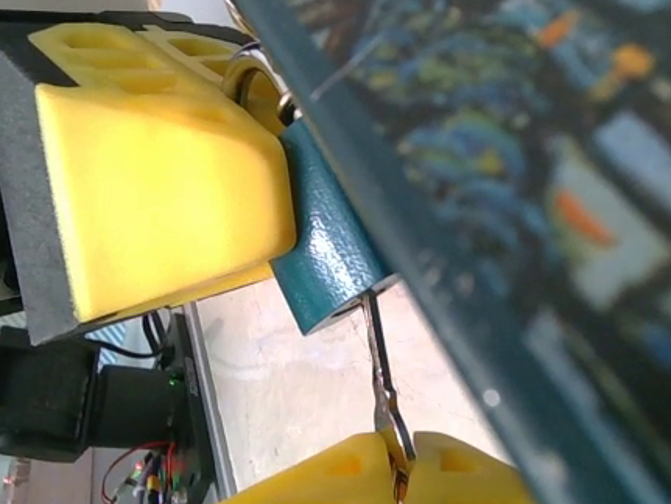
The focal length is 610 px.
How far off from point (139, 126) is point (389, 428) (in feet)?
0.18

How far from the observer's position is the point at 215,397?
45.9 cm

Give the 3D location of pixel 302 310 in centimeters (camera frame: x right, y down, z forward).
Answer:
(-0.5, 0.8, 9.0)

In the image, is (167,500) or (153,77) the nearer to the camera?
(153,77)

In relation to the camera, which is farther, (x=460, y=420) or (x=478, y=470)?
(x=460, y=420)

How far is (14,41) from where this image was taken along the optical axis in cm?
10.2

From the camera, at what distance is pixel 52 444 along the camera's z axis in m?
0.44

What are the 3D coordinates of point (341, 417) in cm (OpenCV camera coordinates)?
(0.3, 7.7, 28.8)

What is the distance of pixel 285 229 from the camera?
0.278ft

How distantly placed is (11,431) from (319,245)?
41.1cm

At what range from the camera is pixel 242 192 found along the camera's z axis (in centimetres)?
8.4

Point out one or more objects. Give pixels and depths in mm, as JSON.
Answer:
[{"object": "thin dark key", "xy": [382, 367], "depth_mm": 86}, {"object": "blue padlock", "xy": [323, 240], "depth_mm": 83}]

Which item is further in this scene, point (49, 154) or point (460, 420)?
point (460, 420)

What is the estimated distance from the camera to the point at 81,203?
0.291 ft

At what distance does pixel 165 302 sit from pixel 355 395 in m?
0.19

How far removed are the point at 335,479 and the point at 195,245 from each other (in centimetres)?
3.7

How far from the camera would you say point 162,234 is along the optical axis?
88 millimetres

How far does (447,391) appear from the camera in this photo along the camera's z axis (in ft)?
0.73
